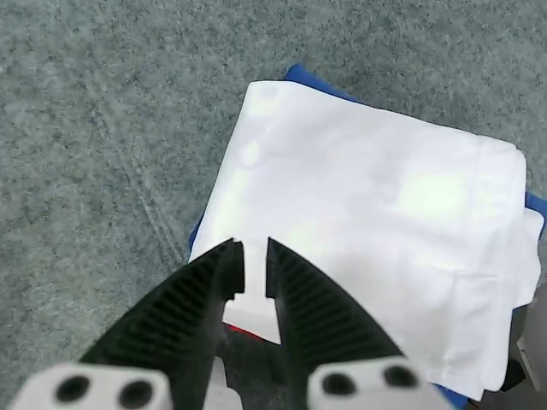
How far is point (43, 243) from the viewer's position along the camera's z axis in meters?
0.240

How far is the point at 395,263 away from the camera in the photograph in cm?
20.0

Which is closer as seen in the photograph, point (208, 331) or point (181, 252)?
point (208, 331)

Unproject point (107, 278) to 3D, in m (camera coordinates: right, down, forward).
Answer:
(-0.101, 0.050, 0.245)

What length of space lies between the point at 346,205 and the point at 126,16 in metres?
0.184

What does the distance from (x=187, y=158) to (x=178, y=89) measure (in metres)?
0.045

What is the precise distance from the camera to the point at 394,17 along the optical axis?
0.900ft

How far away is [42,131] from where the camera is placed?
0.242 meters

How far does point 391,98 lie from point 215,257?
0.207m

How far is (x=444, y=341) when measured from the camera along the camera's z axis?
19.4 cm

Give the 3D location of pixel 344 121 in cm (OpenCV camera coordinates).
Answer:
(4.1, -4.2, 21.2)

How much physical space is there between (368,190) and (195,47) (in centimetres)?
14.7

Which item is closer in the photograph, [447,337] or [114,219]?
[447,337]

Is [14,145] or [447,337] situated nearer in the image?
[447,337]

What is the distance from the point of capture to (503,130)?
0.284 meters

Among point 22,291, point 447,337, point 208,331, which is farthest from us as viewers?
point 22,291

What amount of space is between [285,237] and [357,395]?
0.428ft

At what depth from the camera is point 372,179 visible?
8.26 inches

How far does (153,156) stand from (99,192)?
1.58 inches

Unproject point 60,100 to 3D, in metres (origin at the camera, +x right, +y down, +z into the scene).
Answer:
(-0.130, -0.062, 0.244)

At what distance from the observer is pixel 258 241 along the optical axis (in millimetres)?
202

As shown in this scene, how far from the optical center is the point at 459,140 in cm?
20.8

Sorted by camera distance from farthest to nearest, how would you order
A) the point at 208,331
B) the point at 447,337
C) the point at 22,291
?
the point at 22,291 → the point at 447,337 → the point at 208,331
